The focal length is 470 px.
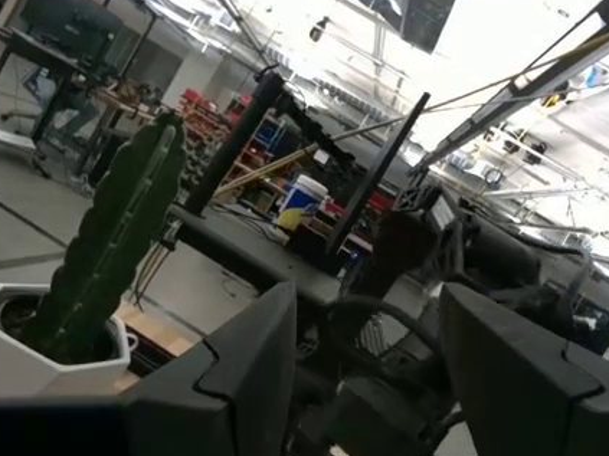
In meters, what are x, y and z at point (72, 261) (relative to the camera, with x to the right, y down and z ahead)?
(-0.197, 0.028, 0.407)

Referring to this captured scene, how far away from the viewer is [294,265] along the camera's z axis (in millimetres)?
1172

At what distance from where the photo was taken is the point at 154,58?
4603 millimetres

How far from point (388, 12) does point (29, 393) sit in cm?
364.9

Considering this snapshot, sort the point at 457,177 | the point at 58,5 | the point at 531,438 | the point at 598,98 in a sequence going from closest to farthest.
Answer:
1. the point at 531,438
2. the point at 598,98
3. the point at 58,5
4. the point at 457,177

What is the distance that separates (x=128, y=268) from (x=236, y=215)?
910mm

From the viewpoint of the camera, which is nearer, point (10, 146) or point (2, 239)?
point (2, 239)

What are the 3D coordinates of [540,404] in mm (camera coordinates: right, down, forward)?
(33, 25, 64)

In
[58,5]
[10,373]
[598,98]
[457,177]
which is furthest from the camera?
[457,177]

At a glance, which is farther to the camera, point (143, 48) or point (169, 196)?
point (143, 48)

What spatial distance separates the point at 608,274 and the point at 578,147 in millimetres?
1140

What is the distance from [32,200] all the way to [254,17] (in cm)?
259.4

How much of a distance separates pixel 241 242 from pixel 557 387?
1.055 m

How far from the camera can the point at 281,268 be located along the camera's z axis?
3.518 ft

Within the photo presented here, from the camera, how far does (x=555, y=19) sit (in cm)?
258.3

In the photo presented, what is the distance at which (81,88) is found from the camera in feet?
12.825

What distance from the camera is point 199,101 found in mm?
4628

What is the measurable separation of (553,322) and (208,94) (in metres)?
4.725

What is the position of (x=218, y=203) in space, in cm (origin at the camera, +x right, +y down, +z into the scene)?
(-23.3, -6.7, 127.9)

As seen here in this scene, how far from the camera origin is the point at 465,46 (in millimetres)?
3430

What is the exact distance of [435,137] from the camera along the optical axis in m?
4.248

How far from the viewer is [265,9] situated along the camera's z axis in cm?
447.2
